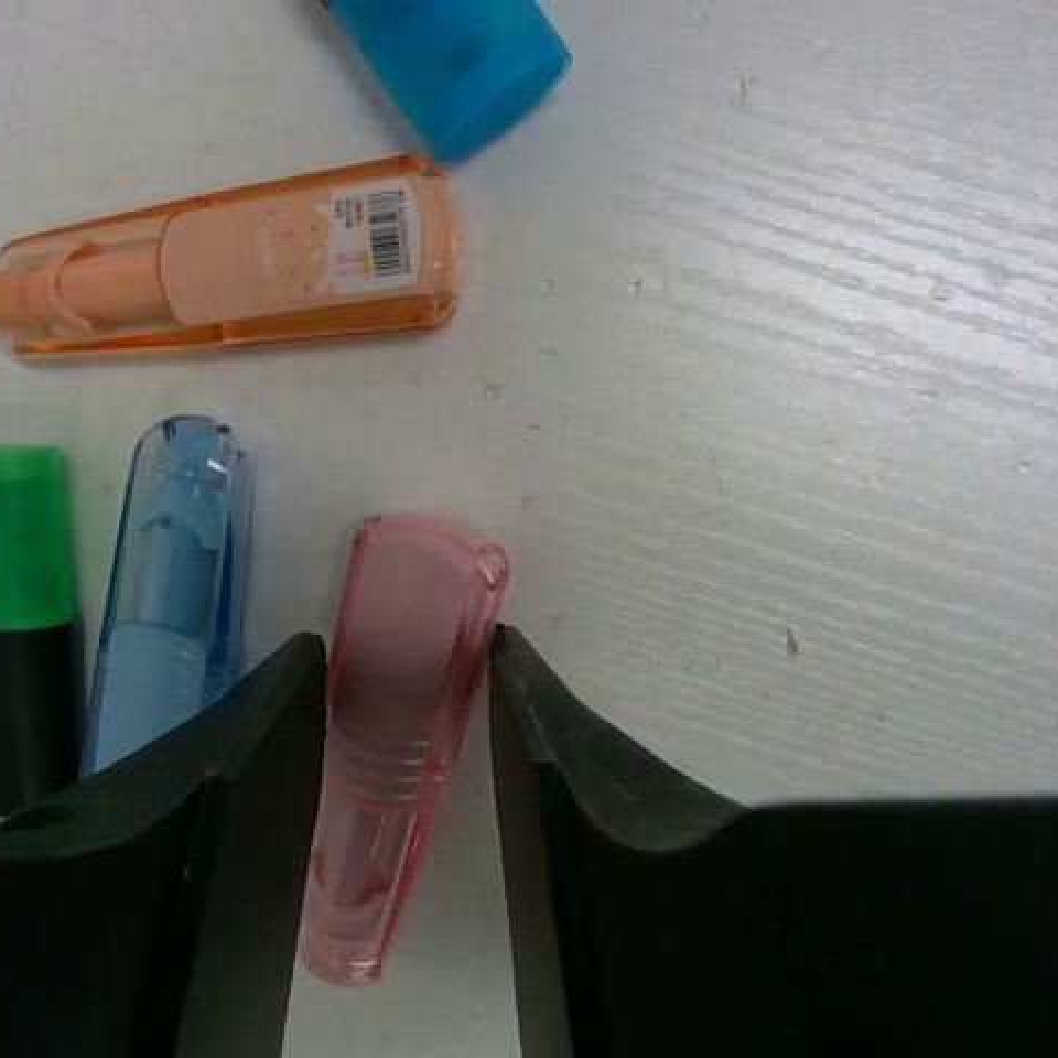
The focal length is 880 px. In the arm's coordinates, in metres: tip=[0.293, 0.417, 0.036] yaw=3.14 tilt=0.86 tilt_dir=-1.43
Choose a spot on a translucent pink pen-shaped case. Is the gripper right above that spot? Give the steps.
Translucent pink pen-shaped case: at (391, 728)
Where the gripper would land: (408, 647)
Gap right in the image ≈ -0.002 m
Gap up in the image ≈ -0.013 m
Image right, in the arm's axes = (cos(yaw), sin(yaw)) = (cos(3.14), sin(3.14)) = (-1.000, 0.002)
Image up, in the arm's axes = (-sin(yaw), cos(yaw)) = (-0.002, -1.000)
Move = gap right * image right + gap up * image up = -0.002 * (-1.000, 0.002) + (-0.013) * (-0.002, -1.000) = (0.002, 0.013) m
Target = tip + move = (0.293, 0.417) + (0.002, 0.013) = (0.295, 0.430) m
Distance to move = sqrt(0.002^2 + 0.013^2) = 0.013 m
Lined up (within 0.02 m)? 0.013 < 0.02, so yes
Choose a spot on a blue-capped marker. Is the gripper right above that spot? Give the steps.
Blue-capped marker: at (446, 56)
Where the gripper would land: (408, 647)
Gap right in the image ≈ 0.010 m
Gap up in the image ≈ 0.093 m
Image right, in the arm's axes = (cos(yaw), sin(yaw)) = (cos(3.14), sin(3.14)) = (-1.000, 0.002)
Image up, in the arm's axes = (-sin(yaw), cos(yaw)) = (-0.002, -1.000)
Move = gap right * image right + gap up * image up = 0.010 * (-1.000, 0.002) + 0.093 * (-0.002, -1.000) = (-0.010, -0.093) m
Target = tip + move = (0.293, 0.417) + (-0.010, -0.093) = (0.283, 0.324) m
Distance to move = sqrt((-0.010)^2 + (-0.093)^2) = 0.094 m
Lined up (within 0.02 m)? 0.094 >= 0.02, so no
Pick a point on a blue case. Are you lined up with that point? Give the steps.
Blue case: at (170, 596)
Where the gripper would land: (408, 647)
Gap right in the image ≈ -0.040 m
Gap up in the image ≈ 0.009 m
Image right, in the arm's axes = (cos(yaw), sin(yaw)) = (cos(3.14), sin(3.14)) = (-1.000, 0.002)
Image up, in the arm's axes = (-sin(yaw), cos(yaw)) = (-0.002, -1.000)
Move = gap right * image right + gap up * image up = -0.040 * (-1.000, 0.002) + 0.009 * (-0.002, -1.000) = (0.040, -0.009) m
Target = tip + move = (0.293, 0.417) + (0.040, -0.009) = (0.333, 0.408) m
Distance to move = sqrt(0.040^2 + (-0.009)^2) = 0.041 m
Lined up (within 0.02 m)? 0.041 >= 0.02, so no
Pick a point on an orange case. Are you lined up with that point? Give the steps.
Orange case: at (225, 270)
Where the gripper would land: (408, 647)
Gap right in the image ≈ -0.027 m
Gap up in the image ≈ 0.063 m
Image right, in the arm's axes = (cos(yaw), sin(yaw)) = (cos(3.14), sin(3.14)) = (-1.000, 0.002)
Image up, in the arm's axes = (-sin(yaw), cos(yaw)) = (-0.002, -1.000)
Move = gap right * image right + gap up * image up = -0.027 * (-1.000, 0.002) + 0.063 * (-0.002, -1.000) = (0.027, -0.063) m
Target = tip + move = (0.293, 0.417) + (0.027, -0.063) = (0.320, 0.354) m
Distance to move = sqrt(0.027^2 + (-0.063)^2) = 0.069 m
Lined up (within 0.02 m)? 0.069 >= 0.02, so no
